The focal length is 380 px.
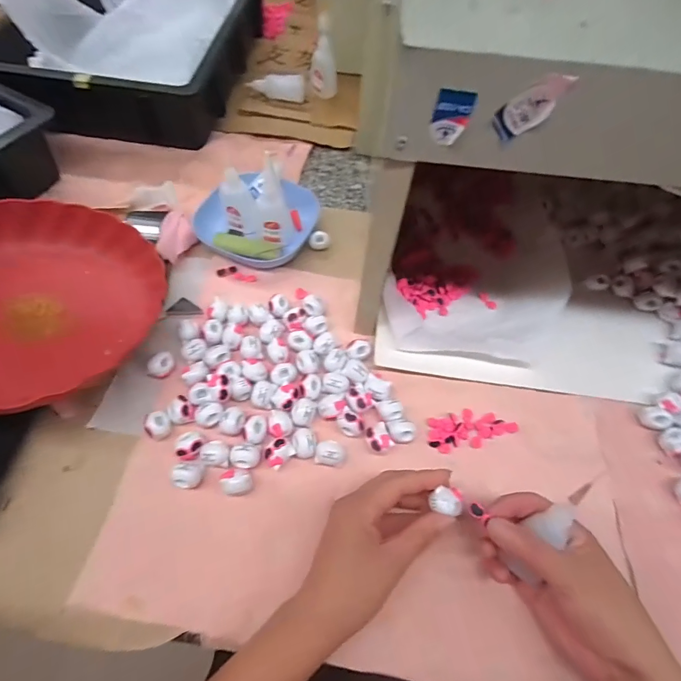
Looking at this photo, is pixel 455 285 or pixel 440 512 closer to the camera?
pixel 440 512

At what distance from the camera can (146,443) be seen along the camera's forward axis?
1.146ft

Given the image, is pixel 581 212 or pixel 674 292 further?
pixel 581 212

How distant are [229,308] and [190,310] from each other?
0.05 meters

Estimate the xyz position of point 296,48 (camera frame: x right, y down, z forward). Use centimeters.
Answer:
(-8.4, -55.6, 72.8)

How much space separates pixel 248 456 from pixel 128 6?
80.6 centimetres

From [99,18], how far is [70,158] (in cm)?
29.0

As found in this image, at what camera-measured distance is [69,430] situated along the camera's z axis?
0.36 meters

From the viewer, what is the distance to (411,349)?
0.39m

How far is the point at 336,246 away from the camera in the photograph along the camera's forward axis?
0.48 metres

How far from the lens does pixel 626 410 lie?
0.39 metres

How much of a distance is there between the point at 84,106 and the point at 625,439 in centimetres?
74.8

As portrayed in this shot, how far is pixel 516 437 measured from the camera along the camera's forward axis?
0.37 meters

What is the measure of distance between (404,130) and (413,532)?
268mm

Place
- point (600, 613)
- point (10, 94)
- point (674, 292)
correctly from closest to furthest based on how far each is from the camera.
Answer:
point (600, 613)
point (674, 292)
point (10, 94)

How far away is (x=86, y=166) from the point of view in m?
0.55

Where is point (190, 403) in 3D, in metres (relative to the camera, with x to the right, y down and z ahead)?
(-0.140, 0.059, 0.357)

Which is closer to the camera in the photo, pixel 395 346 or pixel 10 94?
pixel 395 346

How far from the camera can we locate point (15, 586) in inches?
12.49

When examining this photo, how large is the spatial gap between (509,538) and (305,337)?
0.25 m

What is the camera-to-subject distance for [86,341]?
38.3 centimetres

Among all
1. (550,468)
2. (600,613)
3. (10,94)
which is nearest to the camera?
(600,613)

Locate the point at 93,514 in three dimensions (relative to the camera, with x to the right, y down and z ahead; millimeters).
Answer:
(-233, 164, 359)
